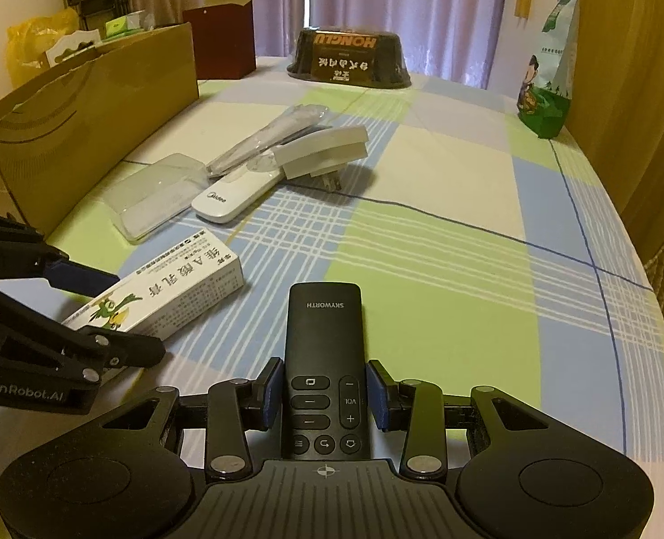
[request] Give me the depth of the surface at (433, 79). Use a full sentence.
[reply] The picture puts the surface at (433, 79) at a depth of 0.547 meters.
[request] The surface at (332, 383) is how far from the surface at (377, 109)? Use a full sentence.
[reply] The distance of the surface at (377, 109) from the surface at (332, 383) is about 0.386 meters.
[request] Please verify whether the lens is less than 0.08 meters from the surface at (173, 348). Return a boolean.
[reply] false
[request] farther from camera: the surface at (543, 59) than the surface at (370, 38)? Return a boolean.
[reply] false
